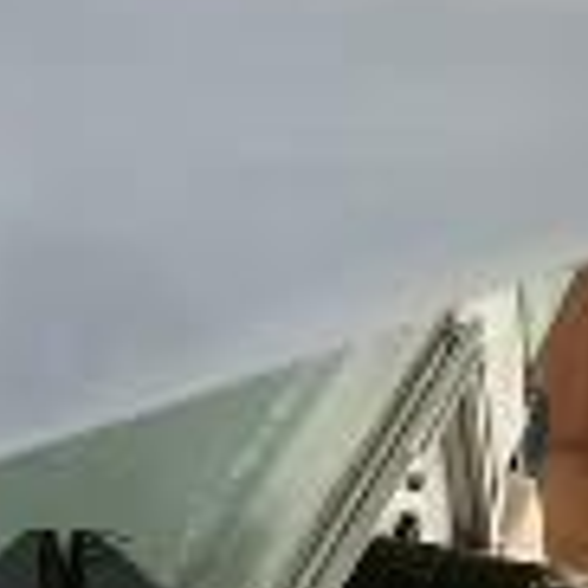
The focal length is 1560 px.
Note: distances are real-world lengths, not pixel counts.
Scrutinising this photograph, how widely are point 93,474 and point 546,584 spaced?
0.232 meters

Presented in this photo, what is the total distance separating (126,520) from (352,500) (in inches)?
7.01

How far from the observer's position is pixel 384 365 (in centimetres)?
69.2

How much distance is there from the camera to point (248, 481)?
22.66 inches

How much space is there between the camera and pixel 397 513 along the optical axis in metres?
0.692

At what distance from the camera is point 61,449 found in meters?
0.457

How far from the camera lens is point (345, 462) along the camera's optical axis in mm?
659

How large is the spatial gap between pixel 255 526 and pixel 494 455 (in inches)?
11.30

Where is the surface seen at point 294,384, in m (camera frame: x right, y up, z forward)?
(0.000, -0.035, 0.607)

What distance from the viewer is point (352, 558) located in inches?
24.82

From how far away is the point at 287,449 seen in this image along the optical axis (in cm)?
60.7

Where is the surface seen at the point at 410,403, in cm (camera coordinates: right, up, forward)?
(5.2, -5.0, 71.7)

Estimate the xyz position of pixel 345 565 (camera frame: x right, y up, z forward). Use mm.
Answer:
(21, -109, 626)

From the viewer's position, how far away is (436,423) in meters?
0.732

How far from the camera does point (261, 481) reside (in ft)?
1.923
